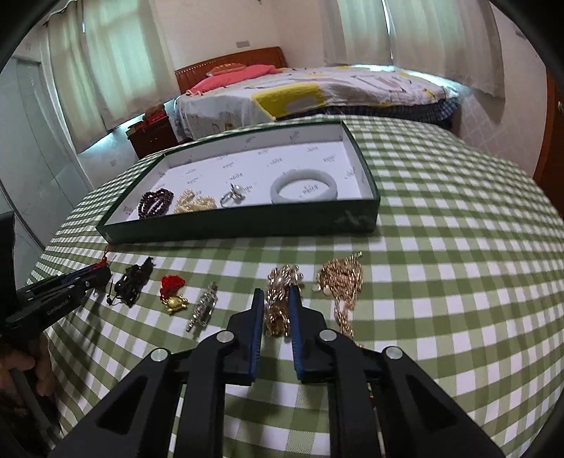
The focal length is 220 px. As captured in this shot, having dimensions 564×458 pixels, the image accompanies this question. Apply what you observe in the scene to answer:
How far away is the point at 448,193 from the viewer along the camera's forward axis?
0.181m

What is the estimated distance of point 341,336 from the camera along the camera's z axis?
2.88 inches

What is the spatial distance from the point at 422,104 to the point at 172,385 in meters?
1.223

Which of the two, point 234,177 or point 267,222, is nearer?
point 267,222

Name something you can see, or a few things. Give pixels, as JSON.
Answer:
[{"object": "white bangle", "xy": [304, 185]}, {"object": "ring", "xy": [232, 196]}]

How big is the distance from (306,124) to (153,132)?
2033 mm

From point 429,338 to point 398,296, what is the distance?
3.7cm

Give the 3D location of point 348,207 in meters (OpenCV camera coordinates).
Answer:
(0.053, -0.025, 0.150)

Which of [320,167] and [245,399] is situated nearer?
[245,399]

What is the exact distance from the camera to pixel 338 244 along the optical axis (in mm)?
166

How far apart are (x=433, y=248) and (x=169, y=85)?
99.98 inches

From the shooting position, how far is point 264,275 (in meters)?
0.160

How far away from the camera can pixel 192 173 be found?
0.320 metres

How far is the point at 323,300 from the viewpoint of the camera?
0.136 meters

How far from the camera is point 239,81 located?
1586mm

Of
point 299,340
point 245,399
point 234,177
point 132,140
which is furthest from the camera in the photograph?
point 132,140

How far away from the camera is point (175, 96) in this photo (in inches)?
68.15

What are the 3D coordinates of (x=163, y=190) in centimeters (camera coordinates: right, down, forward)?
(-16.2, -7.6, 27.9)
